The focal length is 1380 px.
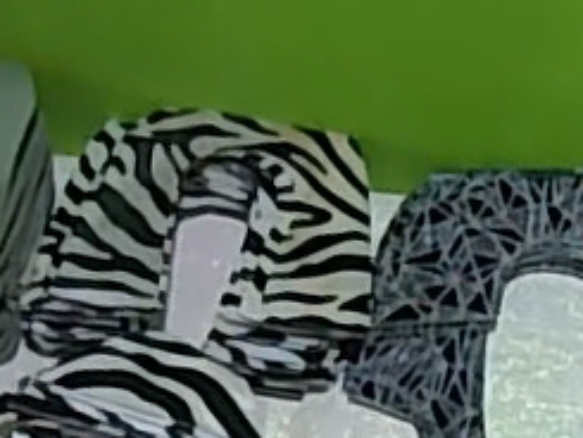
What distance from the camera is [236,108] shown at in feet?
2.43

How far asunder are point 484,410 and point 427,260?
8.5 centimetres

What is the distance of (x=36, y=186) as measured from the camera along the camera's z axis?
726mm

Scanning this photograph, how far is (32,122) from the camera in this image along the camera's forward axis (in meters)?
0.73

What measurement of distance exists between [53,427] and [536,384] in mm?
232

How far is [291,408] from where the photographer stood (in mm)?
673

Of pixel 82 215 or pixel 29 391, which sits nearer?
pixel 29 391

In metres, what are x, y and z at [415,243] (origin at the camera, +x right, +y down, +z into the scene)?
(0.064, 0.013, 0.707)

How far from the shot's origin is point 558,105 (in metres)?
0.70

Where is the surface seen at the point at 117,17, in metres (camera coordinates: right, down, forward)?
(-0.087, -0.101, 0.706)

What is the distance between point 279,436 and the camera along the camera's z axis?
665mm

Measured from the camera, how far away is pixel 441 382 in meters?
0.67

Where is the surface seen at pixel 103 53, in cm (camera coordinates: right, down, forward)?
(-9.7, -8.5, 72.8)

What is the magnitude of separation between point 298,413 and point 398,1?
0.21m

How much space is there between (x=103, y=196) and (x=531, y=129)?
224 millimetres

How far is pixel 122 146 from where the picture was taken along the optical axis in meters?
0.74

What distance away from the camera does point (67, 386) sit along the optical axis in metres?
0.63

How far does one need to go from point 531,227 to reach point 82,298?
0.753 ft

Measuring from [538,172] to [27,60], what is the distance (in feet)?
0.90
